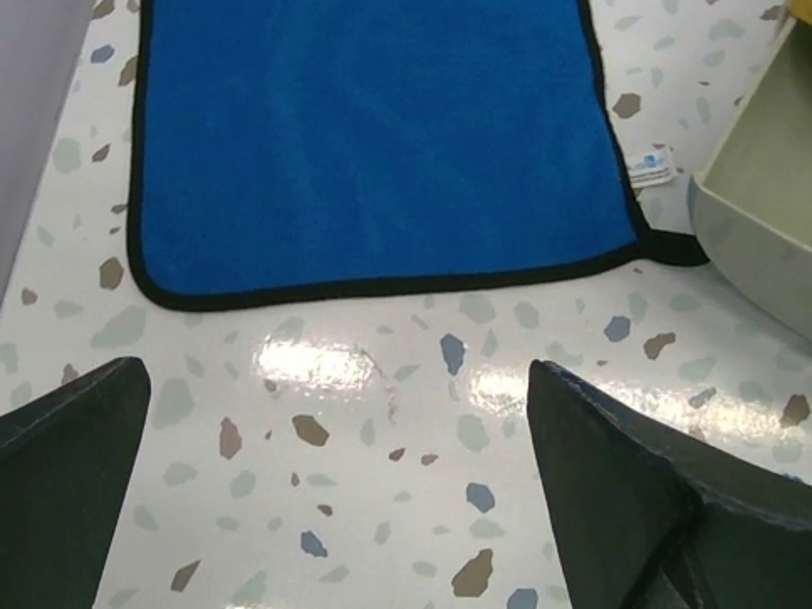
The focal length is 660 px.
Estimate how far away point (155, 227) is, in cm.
37.7
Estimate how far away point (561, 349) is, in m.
0.347
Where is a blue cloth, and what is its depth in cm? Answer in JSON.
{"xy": [369, 114], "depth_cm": 38.7}
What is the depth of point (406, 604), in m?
0.315
